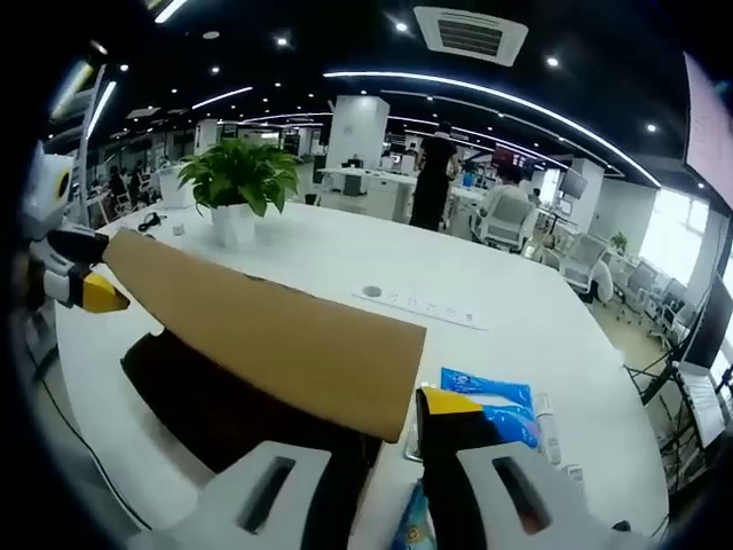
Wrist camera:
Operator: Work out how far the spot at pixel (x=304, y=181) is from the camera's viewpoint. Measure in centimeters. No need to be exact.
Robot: 460cm.
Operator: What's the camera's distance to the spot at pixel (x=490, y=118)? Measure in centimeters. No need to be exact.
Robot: 443cm.
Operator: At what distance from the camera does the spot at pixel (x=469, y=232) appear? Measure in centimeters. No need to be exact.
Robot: 277cm.
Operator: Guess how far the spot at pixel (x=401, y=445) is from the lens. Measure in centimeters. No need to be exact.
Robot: 23cm.
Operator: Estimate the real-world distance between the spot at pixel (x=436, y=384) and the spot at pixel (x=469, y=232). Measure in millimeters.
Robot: 2729mm.
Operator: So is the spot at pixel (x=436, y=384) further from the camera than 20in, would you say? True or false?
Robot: False.
